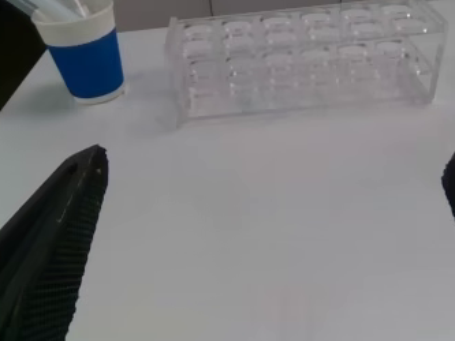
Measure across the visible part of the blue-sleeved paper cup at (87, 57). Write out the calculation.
Physical span: about 8.6 cm
Opposite edges: (75, 20), (101, 101)
Apparent span = sqrt((101 - 75)^2 + (101 - 20)^2) = 85 px
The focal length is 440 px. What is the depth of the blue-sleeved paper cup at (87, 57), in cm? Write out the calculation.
Depth = focal length * physical span / apparent span = 440 * 8.6 / 85 = 44.5 cm
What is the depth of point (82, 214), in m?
0.100
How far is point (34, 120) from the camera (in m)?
0.453
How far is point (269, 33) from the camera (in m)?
0.393
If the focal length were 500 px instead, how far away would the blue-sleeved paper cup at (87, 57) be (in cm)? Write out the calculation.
Depth = focal length * physical span / apparent span = 500 * 8.6 / 85 = 50.6 cm
